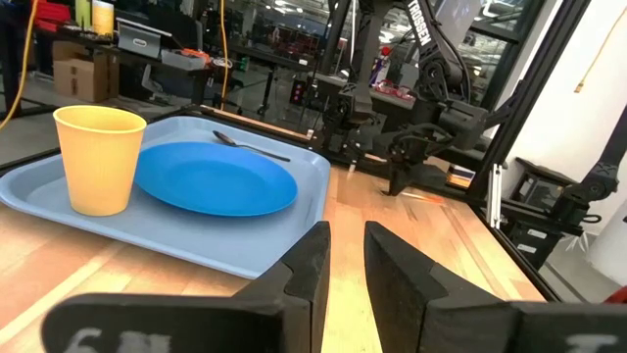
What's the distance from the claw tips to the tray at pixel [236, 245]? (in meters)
0.305 meters
